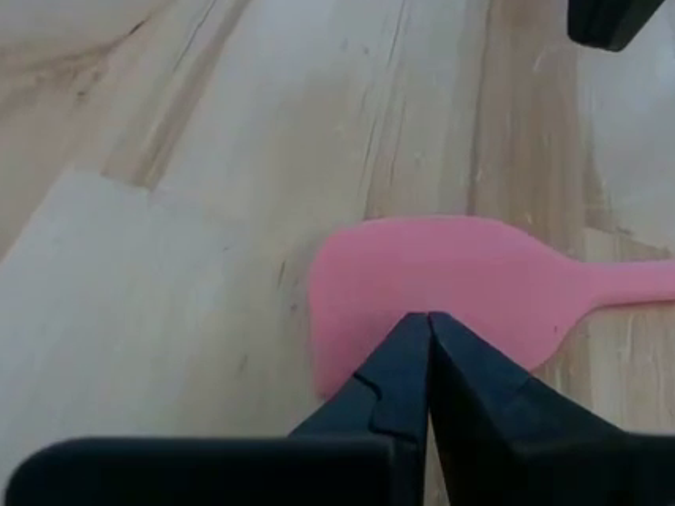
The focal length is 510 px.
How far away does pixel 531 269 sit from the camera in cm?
13.0

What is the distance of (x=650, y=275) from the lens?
0.441 feet

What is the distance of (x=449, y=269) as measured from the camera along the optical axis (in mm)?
129

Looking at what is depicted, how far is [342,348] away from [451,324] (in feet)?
0.101

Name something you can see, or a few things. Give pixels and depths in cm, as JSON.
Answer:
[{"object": "blade", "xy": [346, 282], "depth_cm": 12.6}]

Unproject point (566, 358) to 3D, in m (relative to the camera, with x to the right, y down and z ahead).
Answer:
(0.058, 0.027, 0.125)

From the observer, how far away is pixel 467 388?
72mm

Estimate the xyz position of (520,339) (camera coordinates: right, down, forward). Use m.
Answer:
(0.045, 0.021, 0.123)

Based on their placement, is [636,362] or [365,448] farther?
[636,362]

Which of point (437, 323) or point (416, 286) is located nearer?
point (437, 323)

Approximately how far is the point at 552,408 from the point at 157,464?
0.048 m

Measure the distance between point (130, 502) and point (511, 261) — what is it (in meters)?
0.112

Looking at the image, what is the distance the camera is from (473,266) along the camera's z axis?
13.0 centimetres

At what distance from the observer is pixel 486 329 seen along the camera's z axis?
0.404 ft

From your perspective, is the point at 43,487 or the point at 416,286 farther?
the point at 416,286

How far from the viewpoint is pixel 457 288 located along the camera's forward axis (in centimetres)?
12.7

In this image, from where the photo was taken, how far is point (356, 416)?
2.49 inches
